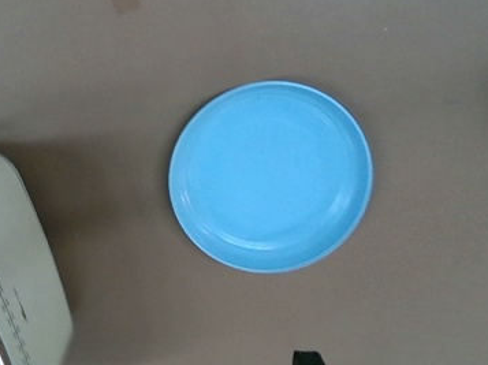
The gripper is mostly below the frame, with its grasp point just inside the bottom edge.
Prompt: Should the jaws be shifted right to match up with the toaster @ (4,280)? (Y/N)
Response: N.

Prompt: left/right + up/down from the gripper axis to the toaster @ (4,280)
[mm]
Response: Left: 129 millimeters, then down: 59 millimeters.

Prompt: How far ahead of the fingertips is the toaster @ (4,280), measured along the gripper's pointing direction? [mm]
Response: 269 millimeters.

